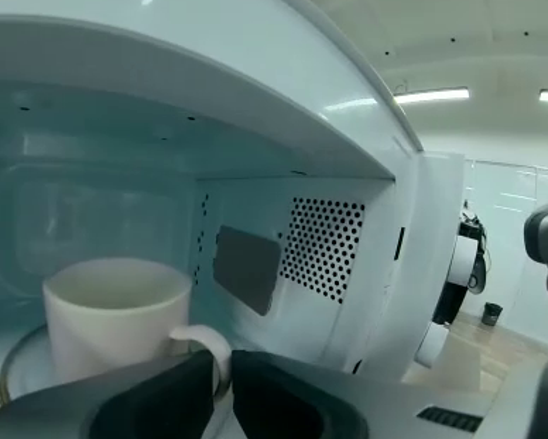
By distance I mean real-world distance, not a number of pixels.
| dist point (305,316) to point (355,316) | 3.9 centimeters |
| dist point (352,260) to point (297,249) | 4.8 centimeters |
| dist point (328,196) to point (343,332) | 9.7 centimeters |
